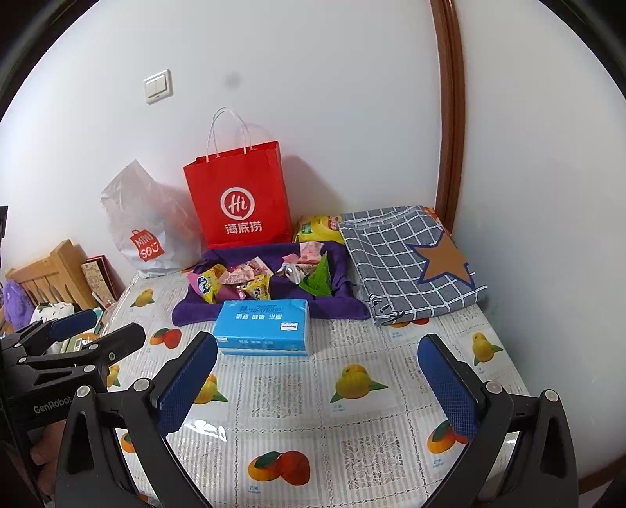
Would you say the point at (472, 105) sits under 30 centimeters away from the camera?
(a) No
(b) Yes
a
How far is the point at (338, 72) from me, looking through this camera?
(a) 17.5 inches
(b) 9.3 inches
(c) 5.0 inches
a
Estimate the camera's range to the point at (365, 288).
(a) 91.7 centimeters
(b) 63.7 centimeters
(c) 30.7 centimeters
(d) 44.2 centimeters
d
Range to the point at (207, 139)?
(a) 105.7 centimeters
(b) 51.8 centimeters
b
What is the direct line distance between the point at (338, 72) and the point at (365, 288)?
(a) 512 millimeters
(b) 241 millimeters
a
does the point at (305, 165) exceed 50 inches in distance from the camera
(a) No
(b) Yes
a
